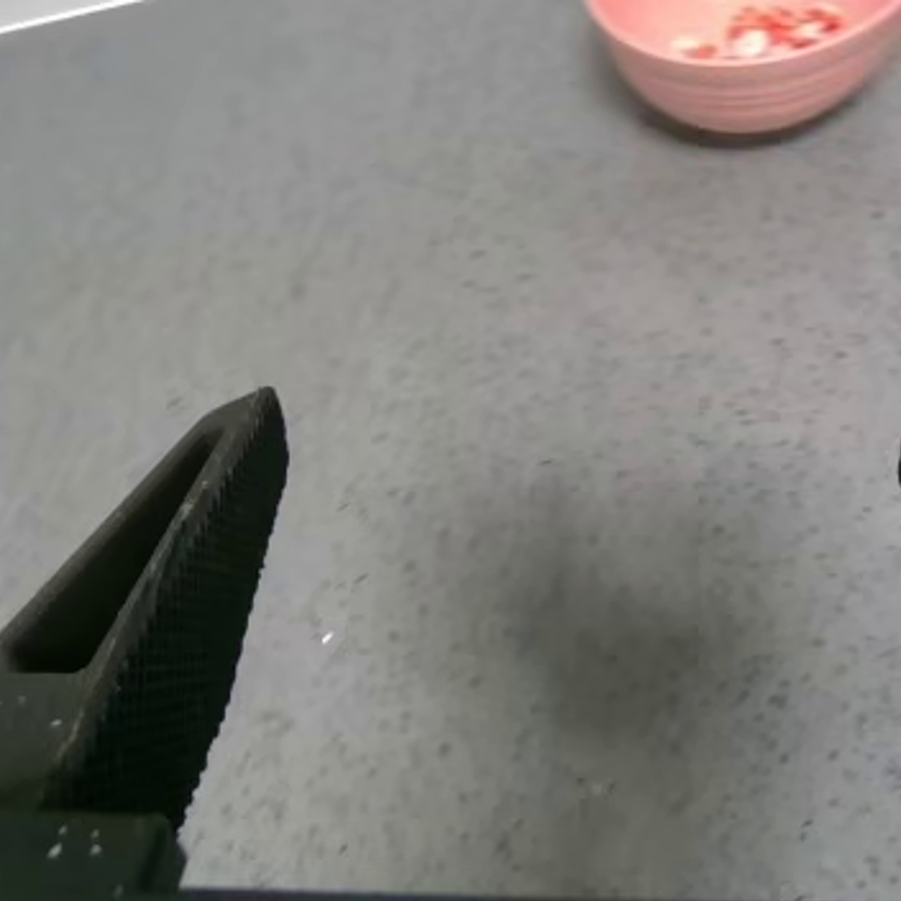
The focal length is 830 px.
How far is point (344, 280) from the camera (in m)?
0.426
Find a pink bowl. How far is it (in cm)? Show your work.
Pixel: (735, 98)
Endpoints: (620, 66), (879, 66)
Apparent span = 879 − 620 = 259 px
True span ≈ 10.7 cm
Depth = focal length × true span ÷ apparent span = 830 × 10.7 ÷ 259 = 34.3 cm
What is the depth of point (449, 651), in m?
0.326
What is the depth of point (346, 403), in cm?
39.1
